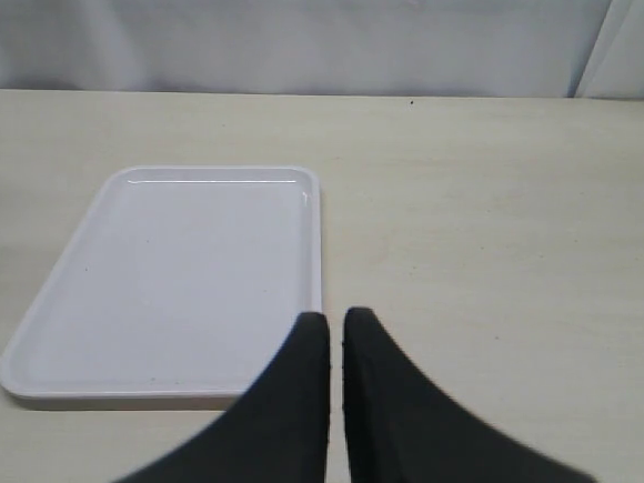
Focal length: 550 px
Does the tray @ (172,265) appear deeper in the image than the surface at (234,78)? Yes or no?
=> No.
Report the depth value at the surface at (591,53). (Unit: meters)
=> 0.693
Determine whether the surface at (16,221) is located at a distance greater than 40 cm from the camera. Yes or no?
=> Yes.
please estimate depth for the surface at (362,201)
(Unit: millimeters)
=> 525
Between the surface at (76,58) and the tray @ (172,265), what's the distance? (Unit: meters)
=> 0.431
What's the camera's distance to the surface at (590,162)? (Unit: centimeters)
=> 59.9
